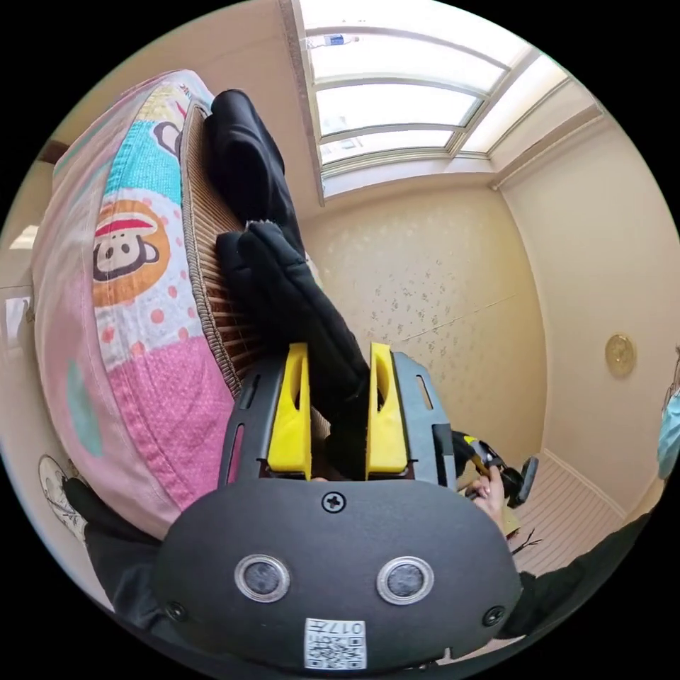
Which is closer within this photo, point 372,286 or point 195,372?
point 195,372

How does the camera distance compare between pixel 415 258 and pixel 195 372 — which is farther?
pixel 415 258

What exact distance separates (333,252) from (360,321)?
0.696m

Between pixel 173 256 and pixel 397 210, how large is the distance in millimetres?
2094

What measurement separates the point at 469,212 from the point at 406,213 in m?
0.774

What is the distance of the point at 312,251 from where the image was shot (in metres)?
1.718

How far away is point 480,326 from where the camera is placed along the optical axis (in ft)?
5.940

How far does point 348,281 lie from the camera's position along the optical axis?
1768 millimetres

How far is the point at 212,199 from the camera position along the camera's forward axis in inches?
8.42

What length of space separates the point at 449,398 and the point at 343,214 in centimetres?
214.7

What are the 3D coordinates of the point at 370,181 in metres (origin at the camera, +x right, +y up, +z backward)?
(0.230, 1.459, -1.396)

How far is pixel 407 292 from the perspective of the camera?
178.1cm

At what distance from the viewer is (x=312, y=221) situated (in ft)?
5.471

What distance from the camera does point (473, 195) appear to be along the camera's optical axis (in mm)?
1602

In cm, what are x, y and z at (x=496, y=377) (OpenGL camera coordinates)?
(175.6, -35.4, -188.2)

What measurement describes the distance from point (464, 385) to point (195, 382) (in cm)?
228.5

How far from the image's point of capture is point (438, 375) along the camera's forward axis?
1876 millimetres

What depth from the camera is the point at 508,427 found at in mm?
1968

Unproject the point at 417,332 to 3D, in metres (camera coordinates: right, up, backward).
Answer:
(0.702, 0.138, -1.830)

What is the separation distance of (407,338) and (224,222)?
1782mm

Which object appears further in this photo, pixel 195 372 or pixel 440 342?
pixel 440 342
